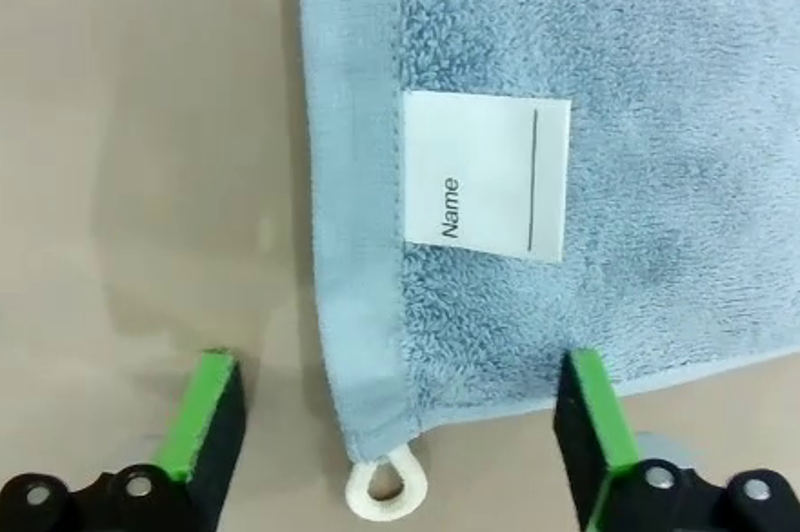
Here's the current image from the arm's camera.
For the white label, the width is 3.1 cm.
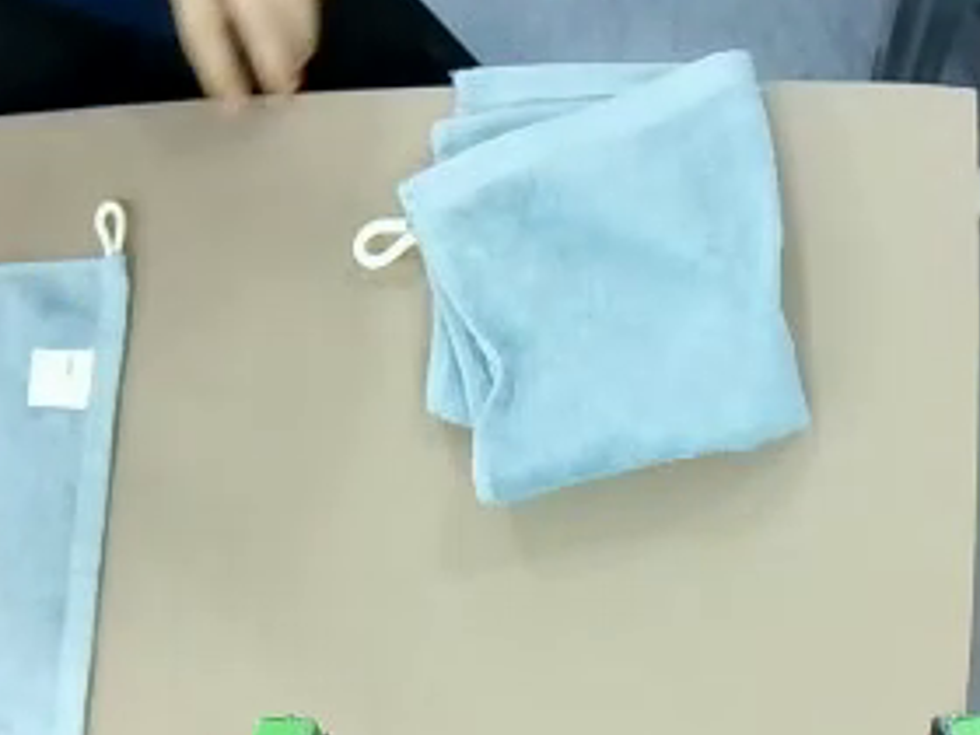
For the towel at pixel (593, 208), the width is 16.1 cm.
